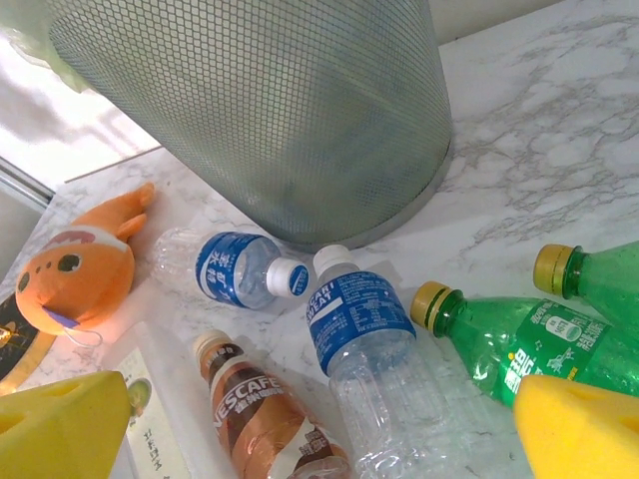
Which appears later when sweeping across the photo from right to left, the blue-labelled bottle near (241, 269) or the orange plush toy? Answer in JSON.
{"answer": "the orange plush toy"}
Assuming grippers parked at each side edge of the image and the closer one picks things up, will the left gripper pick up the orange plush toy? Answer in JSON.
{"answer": "yes"}
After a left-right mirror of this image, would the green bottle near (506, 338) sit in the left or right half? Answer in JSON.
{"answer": "left"}
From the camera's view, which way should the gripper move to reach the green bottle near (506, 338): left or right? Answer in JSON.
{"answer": "right"}
